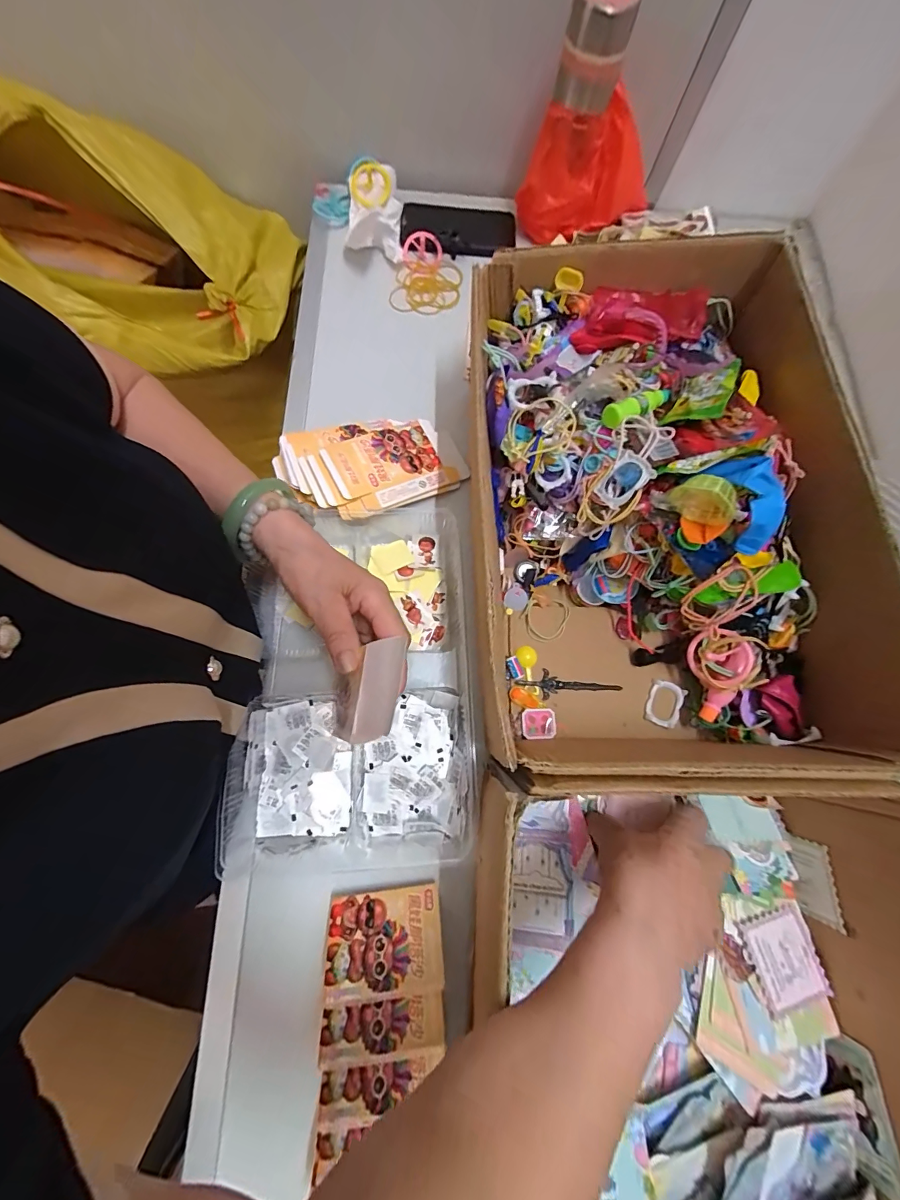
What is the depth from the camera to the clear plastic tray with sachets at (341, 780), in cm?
35.4
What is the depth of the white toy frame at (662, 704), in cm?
39.1
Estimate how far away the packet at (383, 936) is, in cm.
32.5
